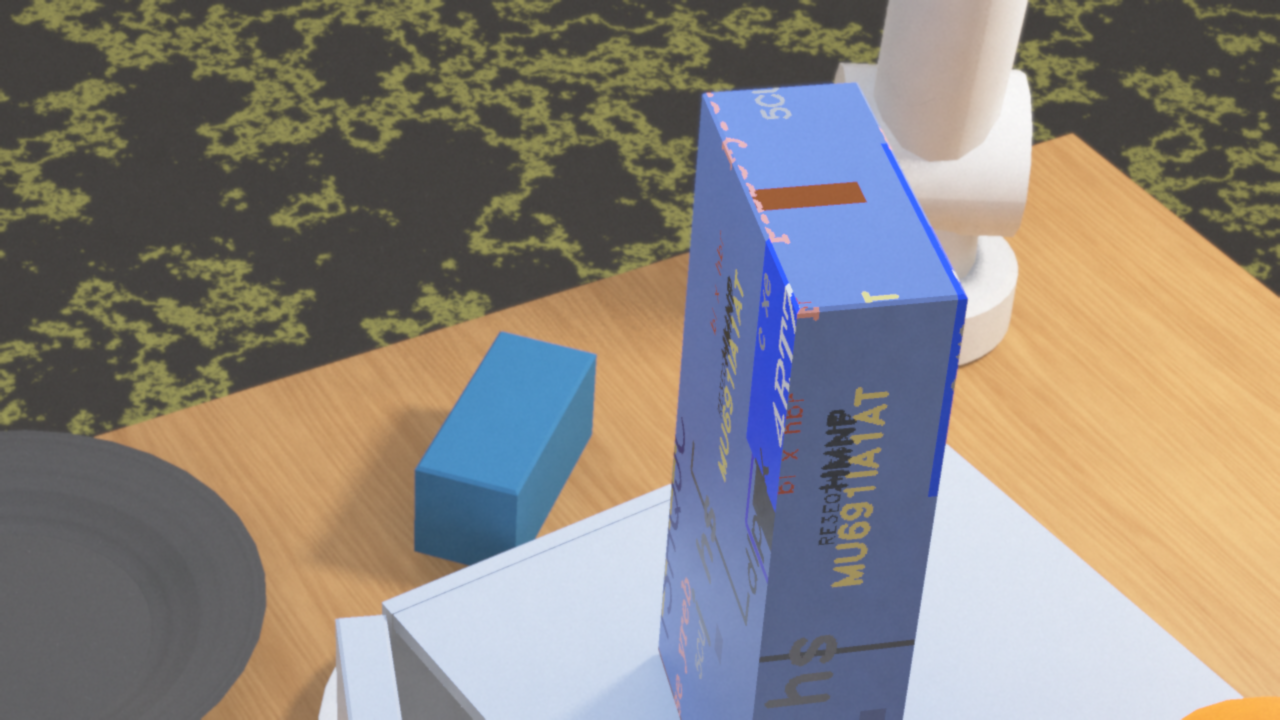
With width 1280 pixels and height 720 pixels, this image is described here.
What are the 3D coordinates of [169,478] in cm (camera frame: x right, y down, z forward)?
(-19.8, 5.0, 118.7)

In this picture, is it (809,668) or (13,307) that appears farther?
(13,307)

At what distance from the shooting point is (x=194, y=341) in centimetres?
250.3

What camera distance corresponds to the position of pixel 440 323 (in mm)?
2544

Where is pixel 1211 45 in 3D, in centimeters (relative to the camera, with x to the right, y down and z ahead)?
(60.7, -33.4, 300.4)

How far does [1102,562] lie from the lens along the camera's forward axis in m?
1.209

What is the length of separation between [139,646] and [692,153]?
5.591 feet

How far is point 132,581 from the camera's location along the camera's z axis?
1160mm

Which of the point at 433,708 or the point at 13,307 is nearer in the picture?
the point at 433,708

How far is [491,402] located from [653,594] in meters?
0.407

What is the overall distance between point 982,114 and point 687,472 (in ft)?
1.795

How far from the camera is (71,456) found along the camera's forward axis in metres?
1.198

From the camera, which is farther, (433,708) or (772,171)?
(433,708)

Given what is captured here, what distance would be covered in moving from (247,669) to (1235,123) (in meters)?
1.949

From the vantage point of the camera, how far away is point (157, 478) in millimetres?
1188

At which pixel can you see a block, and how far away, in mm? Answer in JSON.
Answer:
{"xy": [504, 450], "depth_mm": 1171}

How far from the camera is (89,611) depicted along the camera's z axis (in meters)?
1.145

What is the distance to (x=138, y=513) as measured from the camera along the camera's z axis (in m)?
1.181
